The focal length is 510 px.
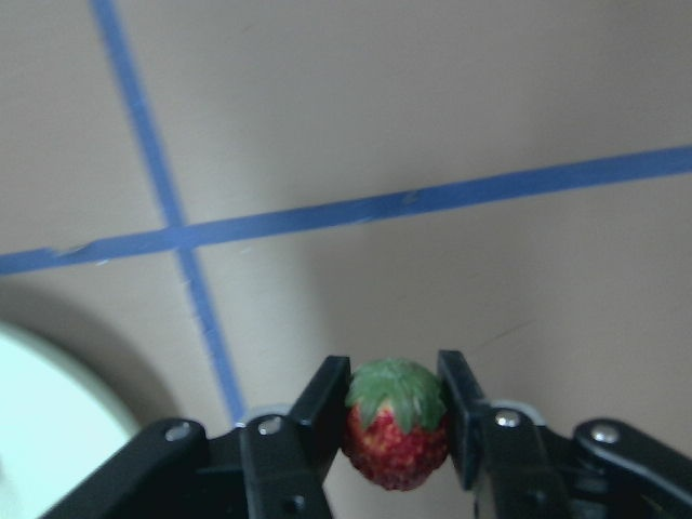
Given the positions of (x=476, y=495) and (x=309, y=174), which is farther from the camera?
(x=309, y=174)

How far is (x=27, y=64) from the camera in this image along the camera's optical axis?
0.200 m

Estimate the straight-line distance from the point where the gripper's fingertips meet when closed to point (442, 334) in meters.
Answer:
0.060

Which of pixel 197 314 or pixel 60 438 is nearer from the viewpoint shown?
pixel 197 314

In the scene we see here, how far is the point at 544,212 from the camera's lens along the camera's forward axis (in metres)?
0.191

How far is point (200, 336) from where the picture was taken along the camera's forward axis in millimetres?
229

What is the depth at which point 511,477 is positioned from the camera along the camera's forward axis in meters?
0.084

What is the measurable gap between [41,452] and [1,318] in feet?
0.240

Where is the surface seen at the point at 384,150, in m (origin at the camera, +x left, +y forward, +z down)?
(-0.011, 0.192, -0.041)

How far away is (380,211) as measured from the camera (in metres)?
0.199

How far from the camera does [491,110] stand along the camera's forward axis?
0.182 meters

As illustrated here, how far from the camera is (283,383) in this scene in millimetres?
231

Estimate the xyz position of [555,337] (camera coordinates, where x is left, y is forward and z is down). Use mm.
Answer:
(-82, 207, 32)

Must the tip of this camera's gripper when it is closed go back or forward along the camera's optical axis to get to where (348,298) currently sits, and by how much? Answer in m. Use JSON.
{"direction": "forward", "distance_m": 0.054}

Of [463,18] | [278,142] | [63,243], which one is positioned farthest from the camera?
[63,243]

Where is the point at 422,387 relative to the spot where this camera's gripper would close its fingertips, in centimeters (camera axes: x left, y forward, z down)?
(-0.6, -2.6, -0.4)

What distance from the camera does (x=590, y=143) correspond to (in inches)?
7.14

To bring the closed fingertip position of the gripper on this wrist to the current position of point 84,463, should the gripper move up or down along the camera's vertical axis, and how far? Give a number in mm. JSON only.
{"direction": "down", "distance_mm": 65}

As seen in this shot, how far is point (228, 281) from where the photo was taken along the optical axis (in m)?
0.218

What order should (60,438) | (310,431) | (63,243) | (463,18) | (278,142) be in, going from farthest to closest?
1. (60,438)
2. (63,243)
3. (278,142)
4. (463,18)
5. (310,431)

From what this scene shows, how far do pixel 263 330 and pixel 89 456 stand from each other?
4.64 inches

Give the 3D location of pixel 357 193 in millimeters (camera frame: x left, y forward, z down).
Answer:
(-1, 198, -26)

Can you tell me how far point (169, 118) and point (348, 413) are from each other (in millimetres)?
137

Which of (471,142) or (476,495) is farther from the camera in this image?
(471,142)

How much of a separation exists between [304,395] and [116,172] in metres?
0.137

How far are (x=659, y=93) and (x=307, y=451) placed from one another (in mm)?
165
